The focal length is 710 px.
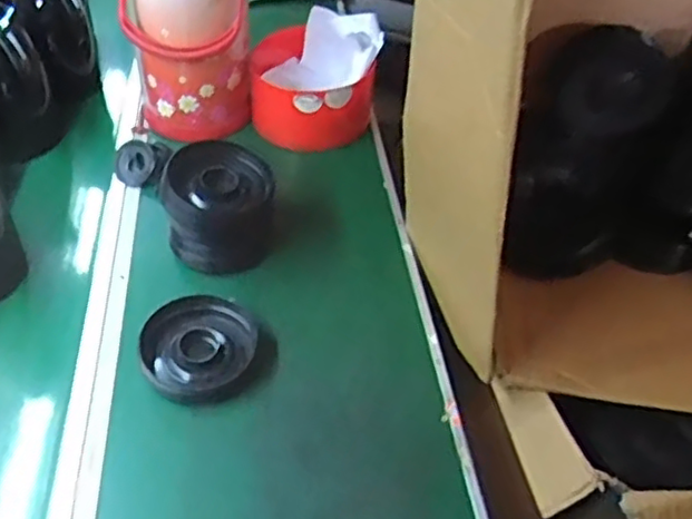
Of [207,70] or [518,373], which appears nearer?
[518,373]

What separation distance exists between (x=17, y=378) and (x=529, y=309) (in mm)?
557

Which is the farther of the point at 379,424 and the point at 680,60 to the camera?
the point at 680,60

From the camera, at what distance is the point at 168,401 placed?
0.682m

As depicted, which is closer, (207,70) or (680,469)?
(680,469)

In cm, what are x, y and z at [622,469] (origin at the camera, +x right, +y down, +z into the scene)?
(26.0, 20.1, 76.9)

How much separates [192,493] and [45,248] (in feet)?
1.347

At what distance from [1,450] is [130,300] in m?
0.208

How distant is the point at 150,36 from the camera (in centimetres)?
88.4

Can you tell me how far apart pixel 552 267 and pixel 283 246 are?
31.6 cm

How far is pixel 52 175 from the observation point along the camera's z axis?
958mm

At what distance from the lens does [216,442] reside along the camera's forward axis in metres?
0.668

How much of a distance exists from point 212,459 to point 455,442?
0.224 meters

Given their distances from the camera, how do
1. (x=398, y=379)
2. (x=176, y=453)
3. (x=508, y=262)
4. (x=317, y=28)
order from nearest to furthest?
(x=176, y=453) < (x=398, y=379) < (x=508, y=262) < (x=317, y=28)

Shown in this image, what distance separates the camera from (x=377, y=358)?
0.755 meters

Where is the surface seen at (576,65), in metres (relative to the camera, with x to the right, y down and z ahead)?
(0.275, -0.239, 0.917)

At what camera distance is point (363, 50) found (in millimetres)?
1004

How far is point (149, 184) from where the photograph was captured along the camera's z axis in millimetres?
916

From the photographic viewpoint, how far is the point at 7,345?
0.740 m

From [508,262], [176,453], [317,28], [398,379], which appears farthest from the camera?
[317,28]

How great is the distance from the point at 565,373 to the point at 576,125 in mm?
322

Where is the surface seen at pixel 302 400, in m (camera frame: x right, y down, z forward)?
(-0.045, 0.138, 0.714)

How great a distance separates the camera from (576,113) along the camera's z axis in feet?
3.058
